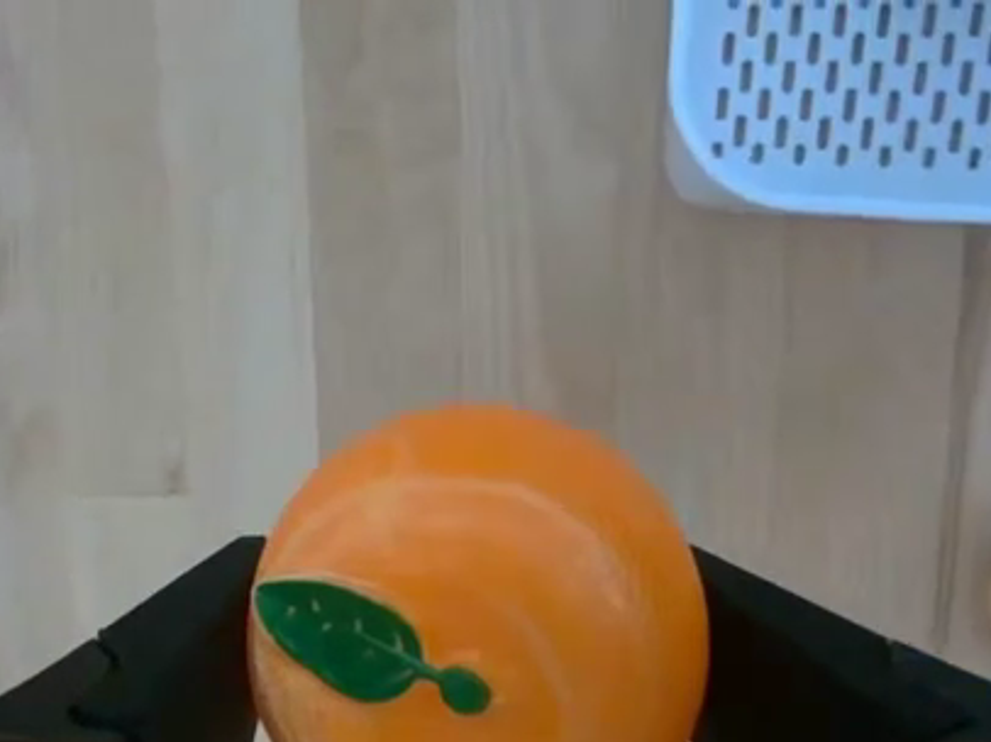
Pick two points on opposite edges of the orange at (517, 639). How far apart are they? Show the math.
Real span ≈ 4.7 cm
Endpoints: (250, 639), (706, 639)
Span in pixels = 706 - 250 = 456 px
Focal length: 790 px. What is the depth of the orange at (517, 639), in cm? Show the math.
Depth = focal length × real span / span in pixels = 790 × 4.7 / 456 = 8.1 cm
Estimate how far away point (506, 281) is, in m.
0.24
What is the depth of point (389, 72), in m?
0.24
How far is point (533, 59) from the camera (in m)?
0.23
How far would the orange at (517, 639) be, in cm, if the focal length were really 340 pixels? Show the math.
Depth = focal length × real span / span in pixels = 340 × 4.7 / 456 = 3.5 cm
